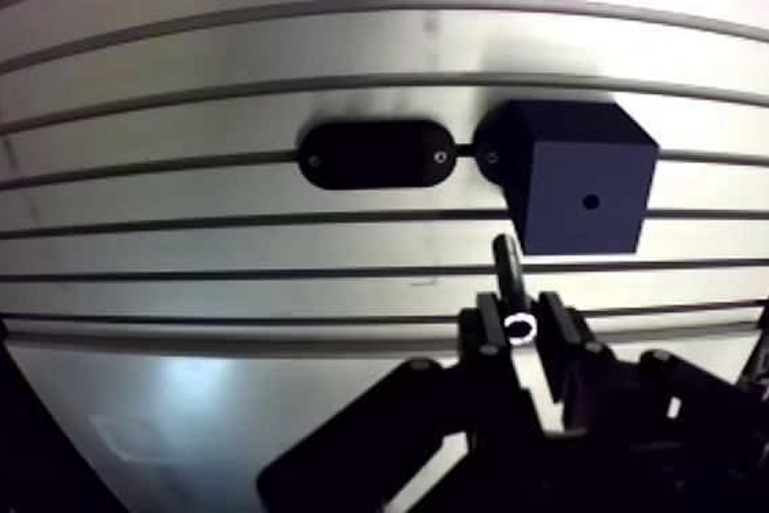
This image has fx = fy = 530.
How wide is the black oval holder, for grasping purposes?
4.4cm
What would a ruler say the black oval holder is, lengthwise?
10.6cm
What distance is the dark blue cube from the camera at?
27.9cm
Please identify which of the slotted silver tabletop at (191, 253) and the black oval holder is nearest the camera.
The black oval holder
